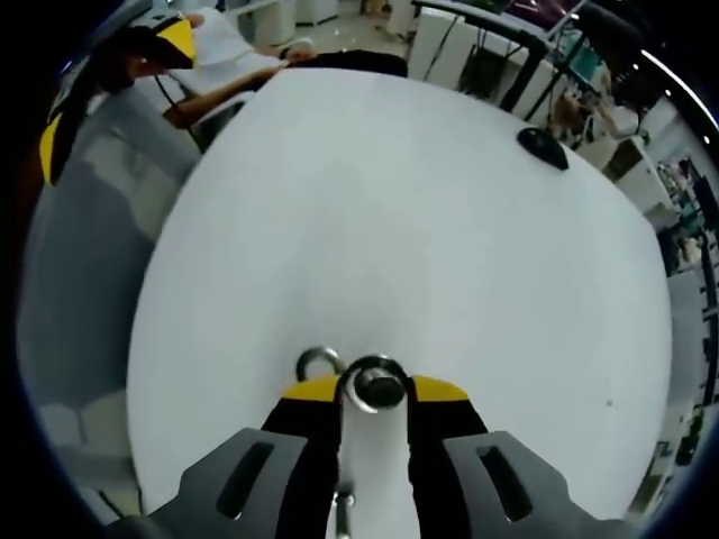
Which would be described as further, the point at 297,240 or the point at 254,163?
the point at 254,163

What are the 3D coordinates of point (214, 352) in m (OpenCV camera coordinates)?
(-0.121, 0.061, 0.152)

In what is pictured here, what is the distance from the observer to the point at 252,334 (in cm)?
16.0

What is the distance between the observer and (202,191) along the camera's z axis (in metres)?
0.198

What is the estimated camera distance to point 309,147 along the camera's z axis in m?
0.224

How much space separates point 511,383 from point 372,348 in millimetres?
128

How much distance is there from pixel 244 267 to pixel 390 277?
119 mm

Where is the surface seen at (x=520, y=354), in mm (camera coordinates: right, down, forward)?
(136, 71, 173)

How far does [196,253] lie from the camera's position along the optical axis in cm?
17.6

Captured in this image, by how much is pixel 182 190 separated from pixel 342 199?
0.626 feet

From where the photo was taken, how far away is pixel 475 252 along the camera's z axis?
0.200 meters

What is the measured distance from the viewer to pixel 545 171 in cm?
26.2

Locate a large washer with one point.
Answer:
(378, 362)

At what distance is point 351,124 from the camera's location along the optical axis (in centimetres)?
24.2

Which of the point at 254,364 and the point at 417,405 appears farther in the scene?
the point at 254,364

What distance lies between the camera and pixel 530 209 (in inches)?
8.98

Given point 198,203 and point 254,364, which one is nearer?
point 254,364

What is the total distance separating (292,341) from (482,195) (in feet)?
0.751
